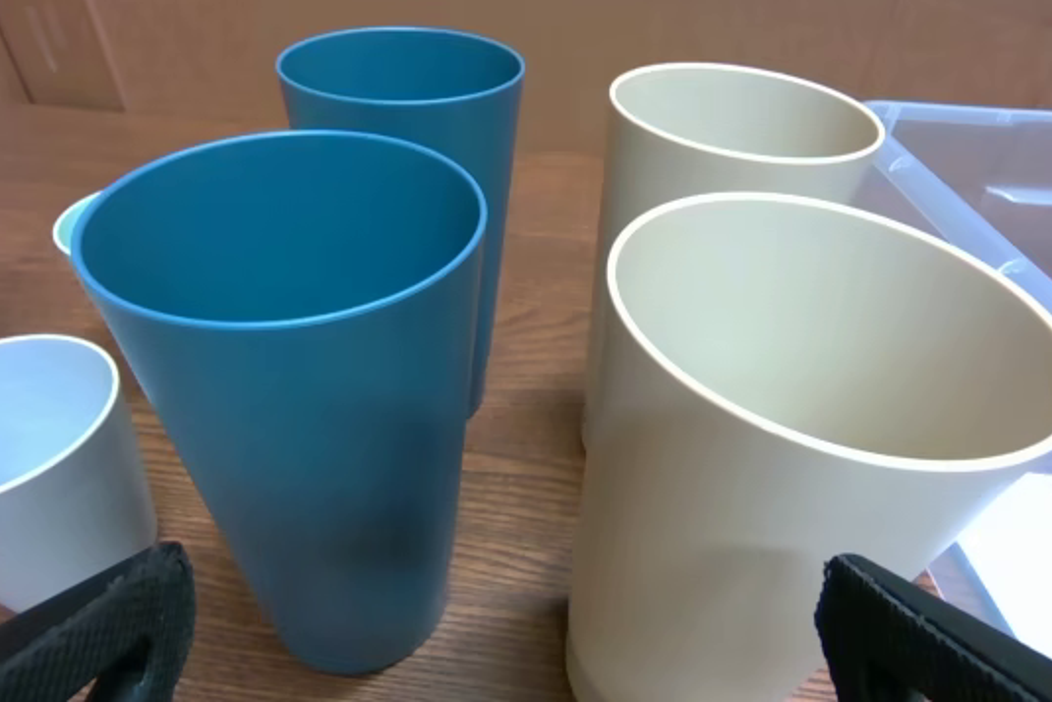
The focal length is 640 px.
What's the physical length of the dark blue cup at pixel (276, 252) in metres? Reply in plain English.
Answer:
Roughly 0.135 meters at its longest.
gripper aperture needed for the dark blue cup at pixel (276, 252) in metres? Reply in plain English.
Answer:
Maybe 0.076 meters.
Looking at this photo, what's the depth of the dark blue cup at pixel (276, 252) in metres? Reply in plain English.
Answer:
Roughly 0.188 meters.
